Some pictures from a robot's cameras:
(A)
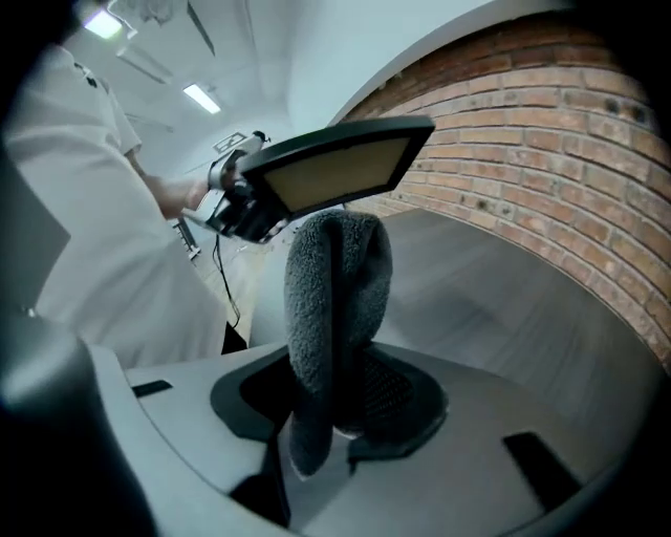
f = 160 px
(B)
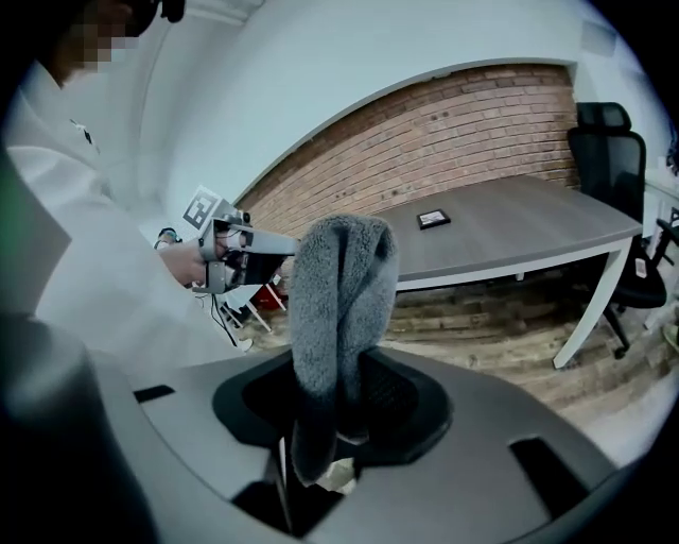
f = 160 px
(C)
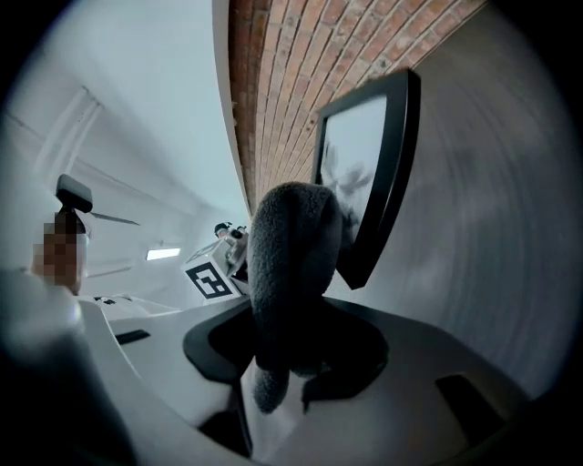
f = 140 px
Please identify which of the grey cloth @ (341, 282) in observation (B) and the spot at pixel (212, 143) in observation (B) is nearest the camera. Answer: the grey cloth @ (341, 282) in observation (B)
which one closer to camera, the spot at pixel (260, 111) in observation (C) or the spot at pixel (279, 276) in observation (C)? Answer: the spot at pixel (279, 276) in observation (C)
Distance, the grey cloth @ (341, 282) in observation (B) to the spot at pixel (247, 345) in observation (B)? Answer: 222.1 cm
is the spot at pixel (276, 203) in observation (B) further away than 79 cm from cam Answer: yep
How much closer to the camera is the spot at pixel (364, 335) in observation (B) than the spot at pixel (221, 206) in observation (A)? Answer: 9.2 cm
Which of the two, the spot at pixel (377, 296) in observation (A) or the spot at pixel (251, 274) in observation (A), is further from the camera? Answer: the spot at pixel (251, 274) in observation (A)
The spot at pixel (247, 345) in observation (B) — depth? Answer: 174.6 cm
